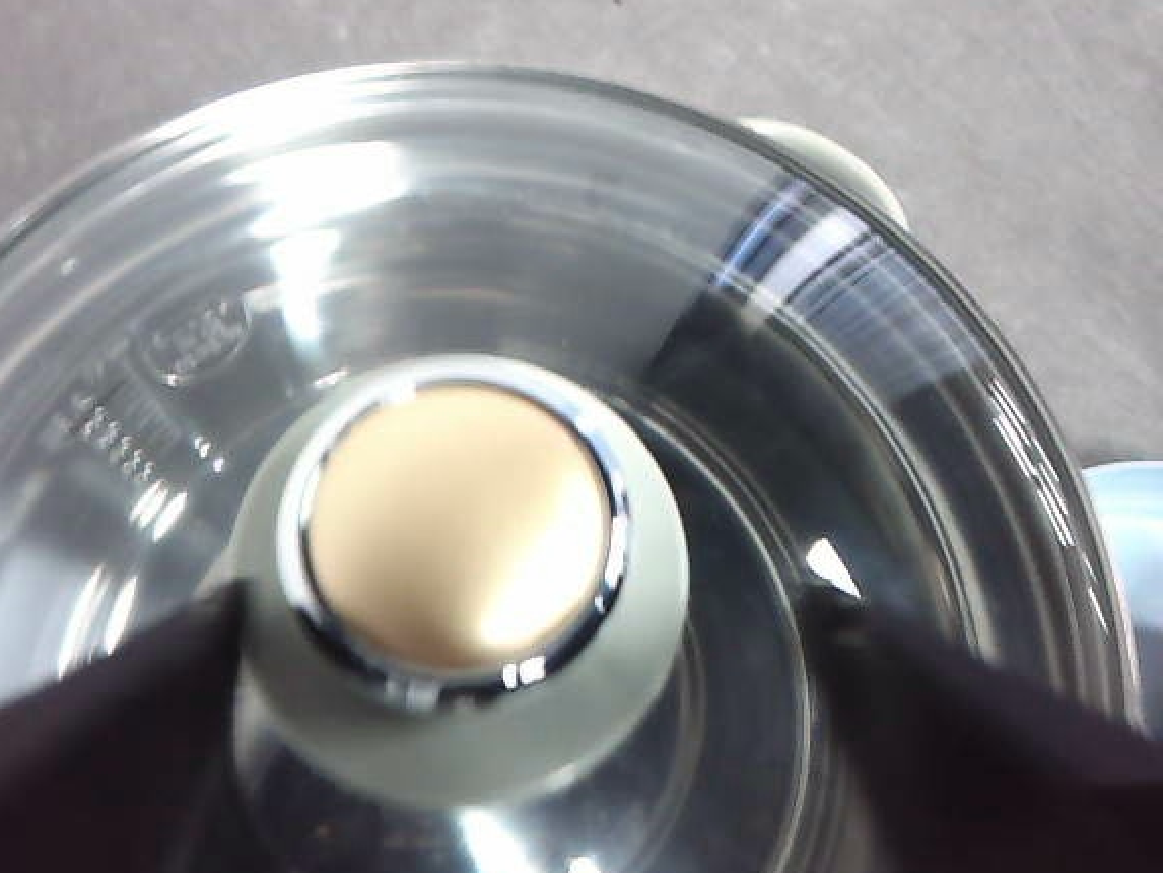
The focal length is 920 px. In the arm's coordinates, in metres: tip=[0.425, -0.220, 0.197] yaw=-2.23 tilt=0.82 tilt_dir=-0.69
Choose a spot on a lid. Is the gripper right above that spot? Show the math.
Lid: at (516, 370)
Going straight down, the gripper lands at: (528, 603)
Offset right in the image: about -0.002 m
Offset up in the image: about 0.030 m
Image right, in the arm's axes = (cos(yaw), sin(yaw)) = (cos(-2.23), sin(-2.23)) = (-0.612, -0.790)
Image up, in the arm's axes = (-sin(yaw), cos(yaw)) = (0.790, -0.612)
Move = offset right * image right + offset up * image up = -0.002 * (-0.612, -0.790) + 0.030 * (0.790, -0.612) = (0.025, -0.017) m
Goal = tip + move = (0.425, -0.220) + (0.025, -0.017) = (0.450, -0.237) m
Length of the move = sqrt(0.025^2 + (-0.017)^2) = 0.030 m
Lined up (within 0.02 m)? 0.030 >= 0.02, so no
